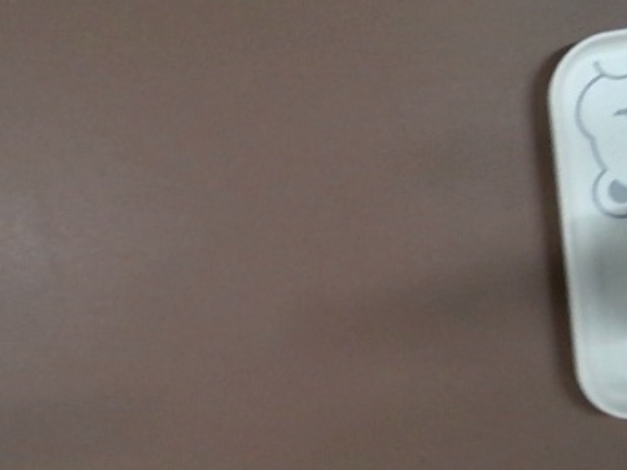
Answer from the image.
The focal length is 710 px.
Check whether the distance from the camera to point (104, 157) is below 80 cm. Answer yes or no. Yes.
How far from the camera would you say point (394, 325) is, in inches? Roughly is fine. About 17 in.
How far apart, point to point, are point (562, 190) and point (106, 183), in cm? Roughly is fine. About 27 cm.
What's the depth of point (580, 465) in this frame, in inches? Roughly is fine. About 17 in.
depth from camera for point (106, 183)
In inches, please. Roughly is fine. About 17 in.
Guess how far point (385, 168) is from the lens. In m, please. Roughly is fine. About 0.42 m.
